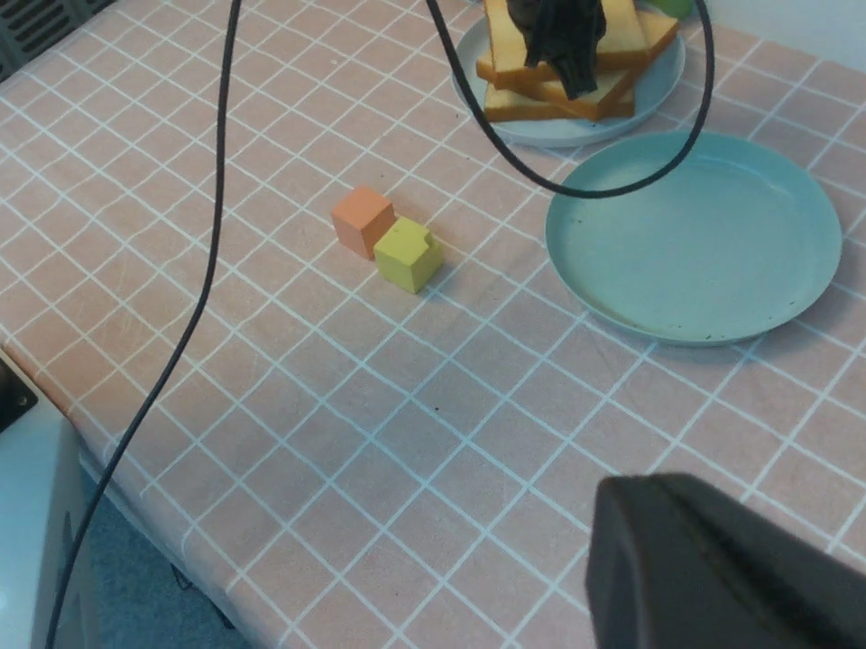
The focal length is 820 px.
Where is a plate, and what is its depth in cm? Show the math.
Pixel: (697, 258)
Edge pixels: (578, 299), (825, 194)
Span in pixels = sqrt((825 - 578)^2 + (299 - 194)^2) = 268 px
True span ≈ 18.0 cm
Distance = focal length * true span / span in pixels = 820 * 18.0 / 268 = 55.1 cm
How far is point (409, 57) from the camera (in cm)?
76.0
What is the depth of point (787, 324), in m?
0.531
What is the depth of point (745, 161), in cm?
60.0
